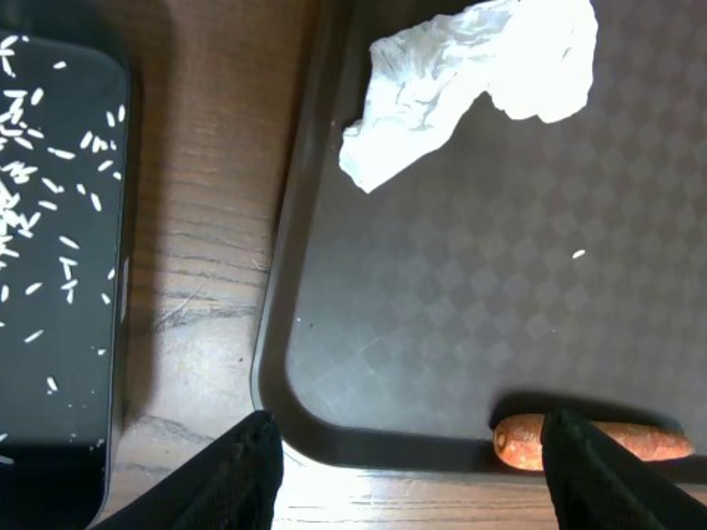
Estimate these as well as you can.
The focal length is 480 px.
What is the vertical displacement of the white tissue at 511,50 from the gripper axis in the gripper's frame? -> 6.6 cm up
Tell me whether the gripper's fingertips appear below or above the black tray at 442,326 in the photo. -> below
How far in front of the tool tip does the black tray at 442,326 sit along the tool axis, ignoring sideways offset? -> roughly 12.4 cm
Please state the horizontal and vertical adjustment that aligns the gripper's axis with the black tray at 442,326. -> 1.7 cm right; 5.5 cm down
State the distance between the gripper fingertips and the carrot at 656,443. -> roughly 22.2 cm
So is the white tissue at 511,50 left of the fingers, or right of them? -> right
